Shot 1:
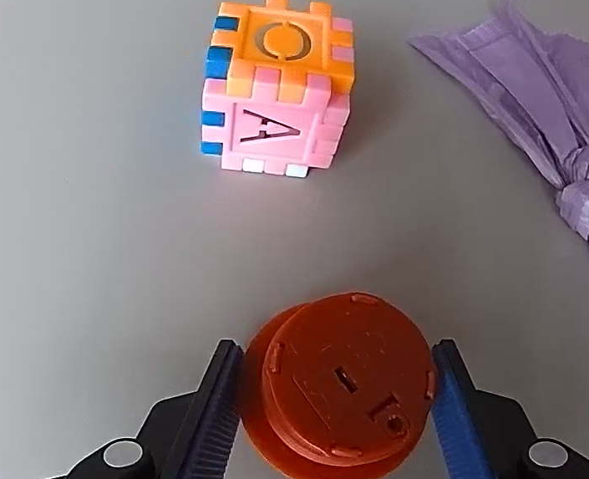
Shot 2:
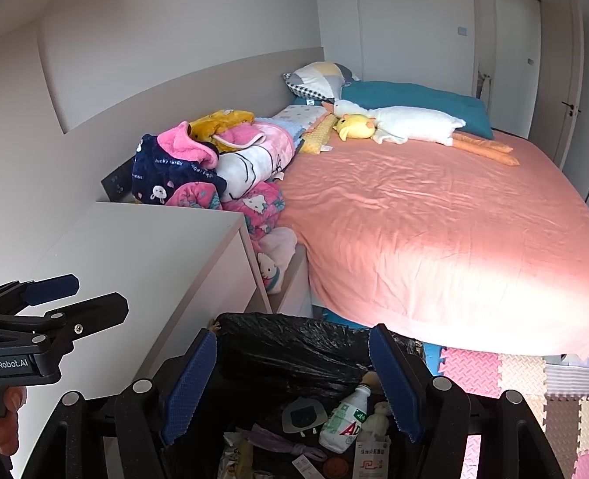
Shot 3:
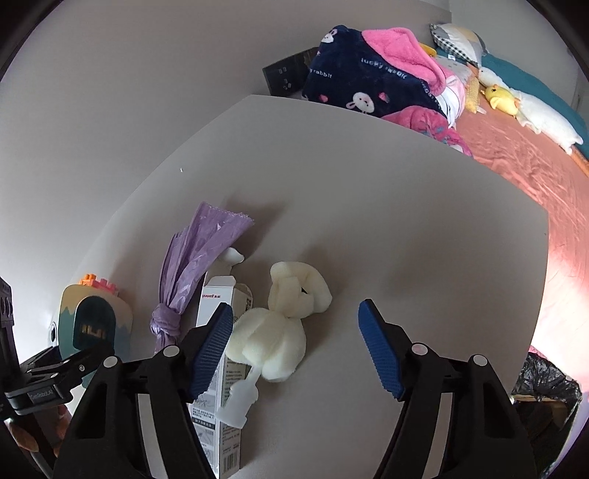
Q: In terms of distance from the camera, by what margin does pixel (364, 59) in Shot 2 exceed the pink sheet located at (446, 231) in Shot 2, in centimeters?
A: 143.4 centimeters
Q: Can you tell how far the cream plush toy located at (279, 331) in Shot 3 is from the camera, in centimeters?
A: 11.8 centimeters
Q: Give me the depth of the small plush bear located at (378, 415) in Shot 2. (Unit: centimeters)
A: 38.8 centimeters
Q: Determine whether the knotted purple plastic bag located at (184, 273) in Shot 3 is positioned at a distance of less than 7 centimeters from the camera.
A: No
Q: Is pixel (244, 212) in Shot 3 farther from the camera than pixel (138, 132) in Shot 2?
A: No
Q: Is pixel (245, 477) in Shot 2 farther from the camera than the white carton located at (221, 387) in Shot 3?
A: Yes
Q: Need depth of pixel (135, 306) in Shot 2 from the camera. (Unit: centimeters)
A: 31.1 centimeters
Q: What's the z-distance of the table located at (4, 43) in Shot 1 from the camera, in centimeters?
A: 16.9 centimeters
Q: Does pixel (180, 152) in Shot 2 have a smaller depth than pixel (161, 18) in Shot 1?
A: No
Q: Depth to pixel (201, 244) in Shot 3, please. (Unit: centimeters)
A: 16.4 centimeters
